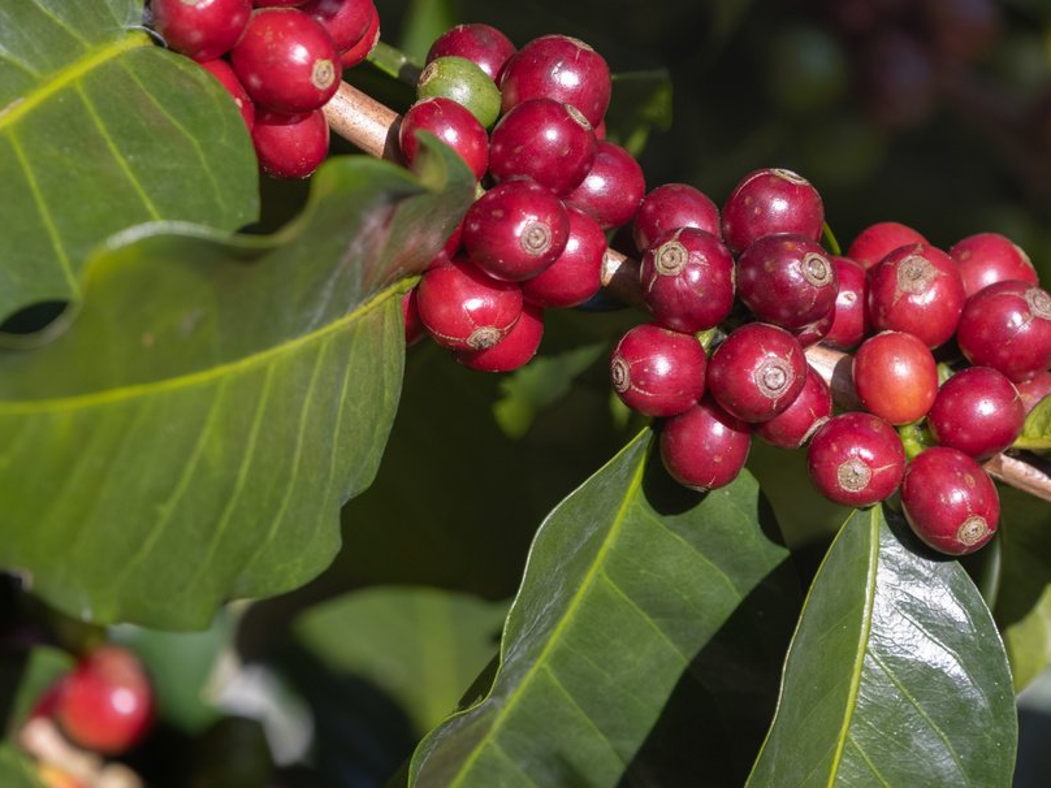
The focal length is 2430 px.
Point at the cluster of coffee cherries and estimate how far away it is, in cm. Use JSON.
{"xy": [834, 312], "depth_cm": 34.4}
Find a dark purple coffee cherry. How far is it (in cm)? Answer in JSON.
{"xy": [948, 501], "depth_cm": 32.3}
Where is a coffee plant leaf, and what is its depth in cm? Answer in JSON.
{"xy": [178, 406], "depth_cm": 28.7}
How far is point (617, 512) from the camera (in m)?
0.337
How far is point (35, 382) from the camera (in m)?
0.268
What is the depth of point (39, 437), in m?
0.272
